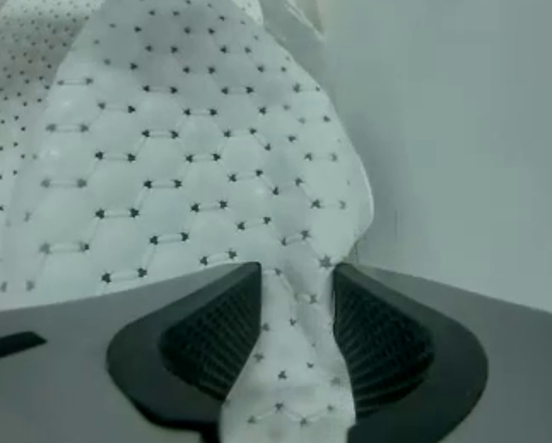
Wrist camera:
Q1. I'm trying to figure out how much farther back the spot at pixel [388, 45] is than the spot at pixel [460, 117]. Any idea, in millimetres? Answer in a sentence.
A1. Subtracting the depth of the spot at pixel [460, 117] from that of the spot at pixel [388, 45] gives 44 millimetres.

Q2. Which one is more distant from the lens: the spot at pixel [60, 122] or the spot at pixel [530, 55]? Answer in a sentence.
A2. Out of the spot at pixel [60, 122] and the spot at pixel [530, 55], the one further from the camera is the spot at pixel [60, 122].

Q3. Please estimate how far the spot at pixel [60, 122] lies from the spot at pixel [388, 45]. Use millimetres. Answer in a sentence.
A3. distance from the spot at pixel [60, 122] to the spot at pixel [388, 45] is roughly 224 millimetres

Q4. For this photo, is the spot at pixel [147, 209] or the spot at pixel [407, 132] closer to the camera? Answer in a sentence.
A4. Of the two, the spot at pixel [147, 209] and the spot at pixel [407, 132], the one nearest the camera is the spot at pixel [147, 209].

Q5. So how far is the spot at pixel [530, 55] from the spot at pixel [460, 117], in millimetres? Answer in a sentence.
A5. The direct distance between the spot at pixel [530, 55] and the spot at pixel [460, 117] works out to 49 millimetres.

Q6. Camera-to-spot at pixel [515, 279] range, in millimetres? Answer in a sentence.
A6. In camera coordinates, the spot at pixel [515, 279] has a depth of 94 millimetres.

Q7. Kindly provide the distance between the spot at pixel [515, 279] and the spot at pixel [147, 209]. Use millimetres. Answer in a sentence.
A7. Measured point to point, the spot at pixel [515, 279] and the spot at pixel [147, 209] are 169 millimetres apart.

